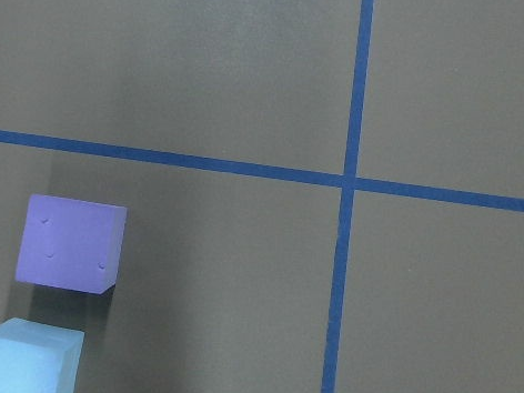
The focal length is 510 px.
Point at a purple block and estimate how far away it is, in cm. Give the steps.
Pixel: (71, 244)
Opposite edges: (64, 289), (78, 200)
Apparent size = sqrt((78 - 64)^2 + (289 - 200)^2) = 90 px
Real size ≈ 6.1 cm
Depth = focal length * real size / apparent size = 510 * 6.1 / 90 = 34.6 cm
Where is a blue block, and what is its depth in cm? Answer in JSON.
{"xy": [26, 381], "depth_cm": 33.9}
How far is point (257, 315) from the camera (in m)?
0.399
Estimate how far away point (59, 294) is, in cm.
40.7
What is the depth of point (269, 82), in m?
0.423
